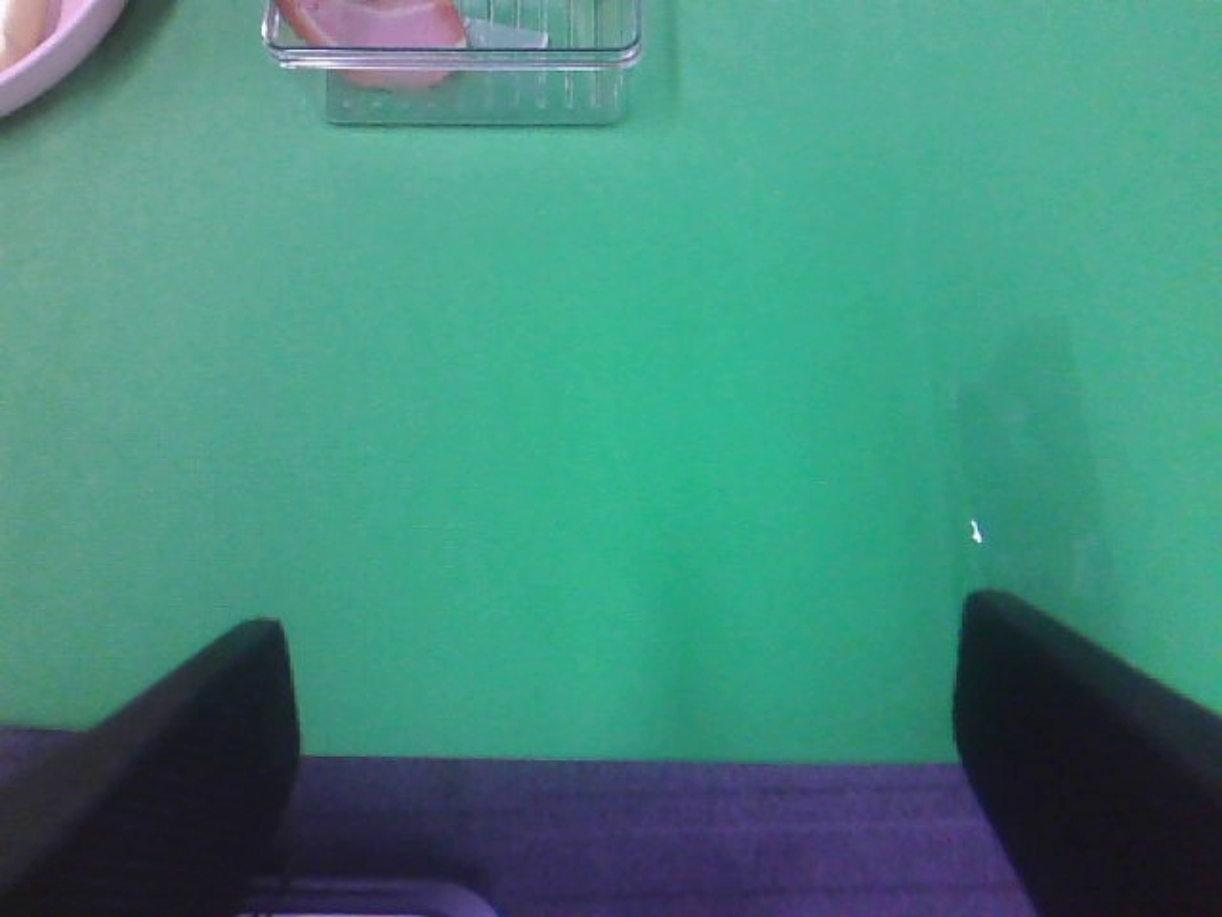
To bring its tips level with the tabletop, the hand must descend 206 mm.
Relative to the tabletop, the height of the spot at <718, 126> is 0 mm.
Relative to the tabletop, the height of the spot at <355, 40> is 39 mm.
